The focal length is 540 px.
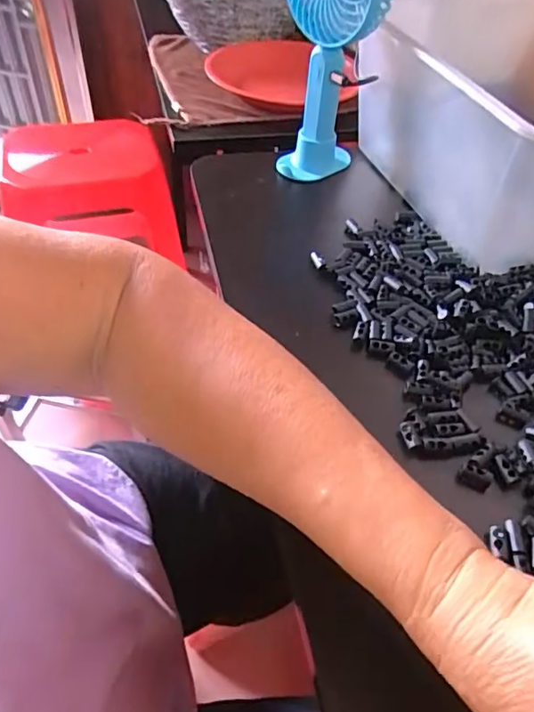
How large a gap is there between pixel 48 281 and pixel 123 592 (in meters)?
0.200

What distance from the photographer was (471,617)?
7.78 inches

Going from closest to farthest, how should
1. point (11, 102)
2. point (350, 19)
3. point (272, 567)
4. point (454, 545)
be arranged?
1. point (454, 545)
2. point (350, 19)
3. point (272, 567)
4. point (11, 102)

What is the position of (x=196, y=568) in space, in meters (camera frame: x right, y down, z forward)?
(-0.069, 0.205, 0.536)

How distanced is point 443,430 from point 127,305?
21.2 cm

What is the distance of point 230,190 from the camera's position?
0.533 metres

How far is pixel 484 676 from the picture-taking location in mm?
188

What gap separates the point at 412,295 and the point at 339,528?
9.86 inches

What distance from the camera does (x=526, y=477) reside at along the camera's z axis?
0.326 m

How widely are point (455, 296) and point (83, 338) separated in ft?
0.959

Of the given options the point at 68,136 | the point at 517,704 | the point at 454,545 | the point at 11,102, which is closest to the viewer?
the point at 517,704

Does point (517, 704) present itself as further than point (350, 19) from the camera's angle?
No

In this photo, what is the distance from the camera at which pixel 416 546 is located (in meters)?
0.214

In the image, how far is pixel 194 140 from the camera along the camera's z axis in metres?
0.595

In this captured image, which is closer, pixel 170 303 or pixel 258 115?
pixel 170 303

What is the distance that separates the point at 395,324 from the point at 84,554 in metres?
0.258

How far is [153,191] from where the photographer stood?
3.496 ft

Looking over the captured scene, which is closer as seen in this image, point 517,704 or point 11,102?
point 517,704

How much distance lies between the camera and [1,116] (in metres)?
1.467

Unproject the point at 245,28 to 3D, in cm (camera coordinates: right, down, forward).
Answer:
(-2.9, -43.7, 70.7)

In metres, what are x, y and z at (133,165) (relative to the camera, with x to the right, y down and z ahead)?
(-0.263, -0.378, 1.063)

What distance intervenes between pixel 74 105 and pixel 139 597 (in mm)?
1373

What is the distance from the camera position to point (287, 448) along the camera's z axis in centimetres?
24.1
